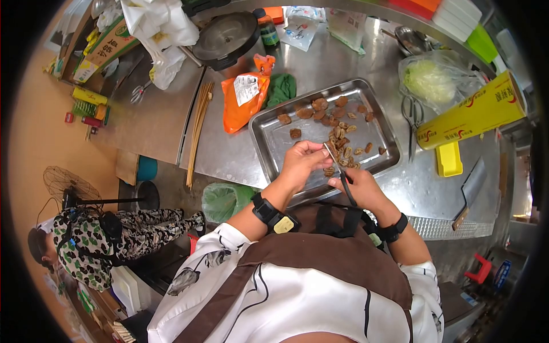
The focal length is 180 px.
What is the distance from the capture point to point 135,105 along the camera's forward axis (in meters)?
0.716

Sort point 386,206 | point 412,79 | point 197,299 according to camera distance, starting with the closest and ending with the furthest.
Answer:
1. point 197,299
2. point 386,206
3. point 412,79

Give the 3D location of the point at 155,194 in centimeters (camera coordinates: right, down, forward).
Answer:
(-128.2, 30.3, 154.3)

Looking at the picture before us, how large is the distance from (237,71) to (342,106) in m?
0.359

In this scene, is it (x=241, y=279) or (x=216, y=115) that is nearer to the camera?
(x=241, y=279)

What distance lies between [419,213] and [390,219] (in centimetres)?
29.1

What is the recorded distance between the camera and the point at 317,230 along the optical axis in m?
0.289

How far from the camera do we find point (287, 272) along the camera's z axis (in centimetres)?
15.9

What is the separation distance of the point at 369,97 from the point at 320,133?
19.4cm

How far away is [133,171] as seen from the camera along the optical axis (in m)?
1.208

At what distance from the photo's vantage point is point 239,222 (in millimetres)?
324

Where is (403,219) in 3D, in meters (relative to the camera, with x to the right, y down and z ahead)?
(0.255, 0.108, 0.273)

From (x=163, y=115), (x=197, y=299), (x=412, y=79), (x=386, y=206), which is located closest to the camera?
(x=197, y=299)

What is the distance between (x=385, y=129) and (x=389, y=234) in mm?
300

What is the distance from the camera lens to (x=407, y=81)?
0.394 meters

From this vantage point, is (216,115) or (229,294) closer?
(229,294)

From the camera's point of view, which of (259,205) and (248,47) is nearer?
(259,205)

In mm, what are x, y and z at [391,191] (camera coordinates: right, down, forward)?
(343, 76, 440)

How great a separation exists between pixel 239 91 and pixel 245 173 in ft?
0.832

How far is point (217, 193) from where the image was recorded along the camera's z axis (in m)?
1.171

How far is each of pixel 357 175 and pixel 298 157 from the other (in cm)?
12.7

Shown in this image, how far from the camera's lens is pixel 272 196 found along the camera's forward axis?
1.079 ft

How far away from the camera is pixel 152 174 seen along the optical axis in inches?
54.46
